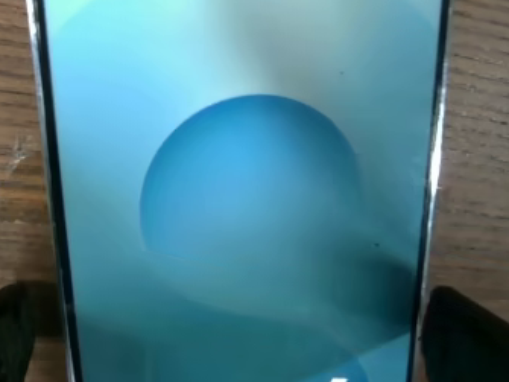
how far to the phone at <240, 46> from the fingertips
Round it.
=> 2 inches
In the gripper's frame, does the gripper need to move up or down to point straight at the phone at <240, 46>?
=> up
